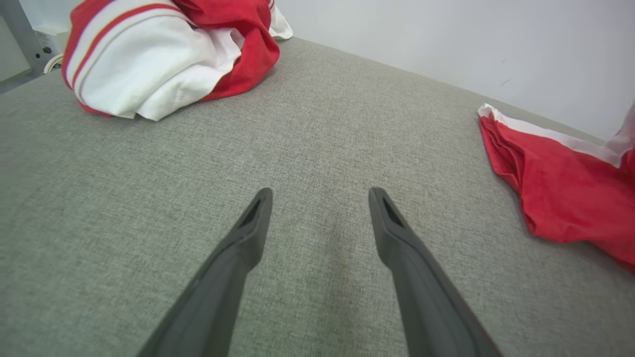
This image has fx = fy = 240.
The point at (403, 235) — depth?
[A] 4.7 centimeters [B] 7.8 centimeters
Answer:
B
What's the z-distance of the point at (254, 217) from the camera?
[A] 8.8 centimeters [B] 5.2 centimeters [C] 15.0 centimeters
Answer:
A
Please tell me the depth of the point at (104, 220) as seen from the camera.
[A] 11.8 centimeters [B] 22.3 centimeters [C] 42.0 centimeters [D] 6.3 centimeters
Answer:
A
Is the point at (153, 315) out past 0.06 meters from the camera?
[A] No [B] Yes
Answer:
B
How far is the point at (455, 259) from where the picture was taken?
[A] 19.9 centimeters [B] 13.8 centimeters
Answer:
B
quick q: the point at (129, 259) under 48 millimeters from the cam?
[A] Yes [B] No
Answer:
B
